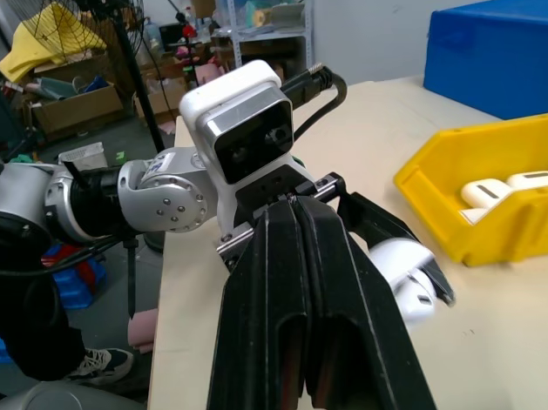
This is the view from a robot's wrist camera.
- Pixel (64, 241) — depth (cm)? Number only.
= 28.2
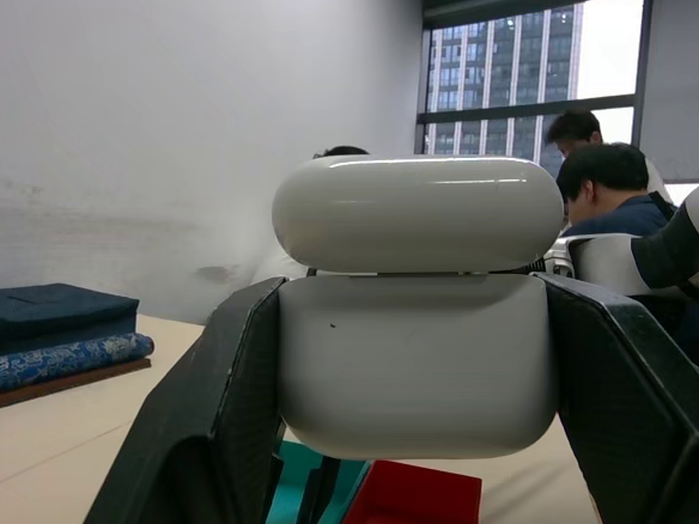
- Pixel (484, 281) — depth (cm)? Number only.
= 8.8
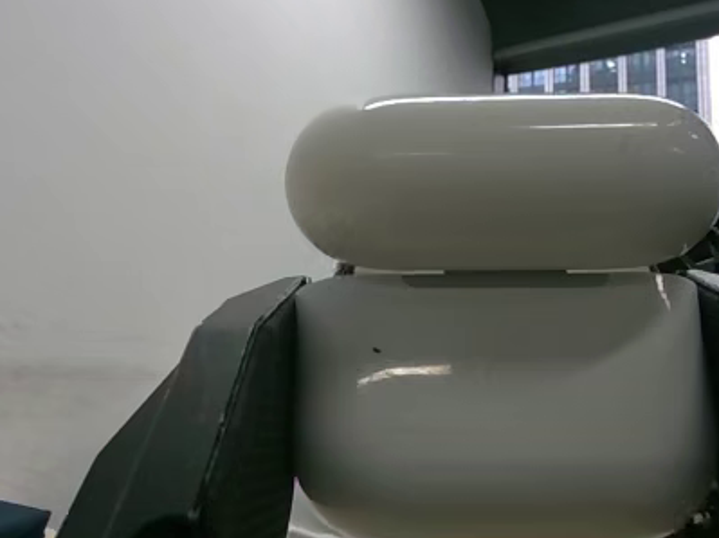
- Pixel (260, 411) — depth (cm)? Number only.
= 7.7
